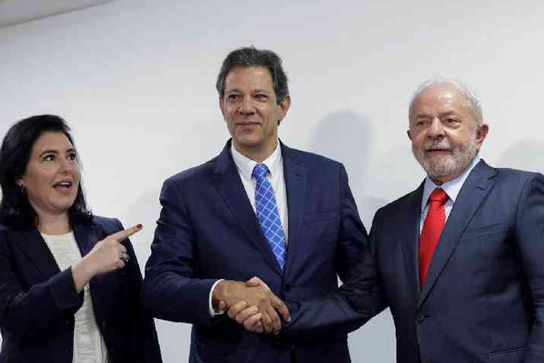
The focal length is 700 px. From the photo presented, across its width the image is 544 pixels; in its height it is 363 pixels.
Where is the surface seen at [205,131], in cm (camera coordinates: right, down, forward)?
(-31, -24, 332)

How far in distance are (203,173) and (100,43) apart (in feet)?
4.83

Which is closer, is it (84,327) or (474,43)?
(84,327)

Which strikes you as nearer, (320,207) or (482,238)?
(482,238)

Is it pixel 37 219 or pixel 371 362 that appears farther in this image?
pixel 371 362

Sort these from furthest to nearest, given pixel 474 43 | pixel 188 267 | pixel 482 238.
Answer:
pixel 474 43 > pixel 188 267 > pixel 482 238

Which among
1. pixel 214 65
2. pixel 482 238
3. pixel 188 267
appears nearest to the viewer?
pixel 482 238

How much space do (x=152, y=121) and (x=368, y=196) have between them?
3.77ft

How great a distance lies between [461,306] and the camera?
1923 mm

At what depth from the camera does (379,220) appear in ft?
7.44

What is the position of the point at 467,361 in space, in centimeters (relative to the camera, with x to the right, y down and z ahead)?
(53, 49, 190)

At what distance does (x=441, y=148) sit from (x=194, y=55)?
1.62 metres

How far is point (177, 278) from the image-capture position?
7.28 ft

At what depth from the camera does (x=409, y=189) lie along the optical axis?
293 cm

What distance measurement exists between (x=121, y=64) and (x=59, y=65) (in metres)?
0.38

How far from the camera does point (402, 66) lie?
294 cm

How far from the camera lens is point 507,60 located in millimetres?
2759

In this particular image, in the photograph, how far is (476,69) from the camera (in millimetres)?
2805

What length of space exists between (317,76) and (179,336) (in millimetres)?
1413

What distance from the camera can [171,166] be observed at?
11.1ft

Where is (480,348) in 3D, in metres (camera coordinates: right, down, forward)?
(0.56, 0.45, 1.88)

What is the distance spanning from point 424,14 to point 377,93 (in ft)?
1.23

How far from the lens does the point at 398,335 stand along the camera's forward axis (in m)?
2.09
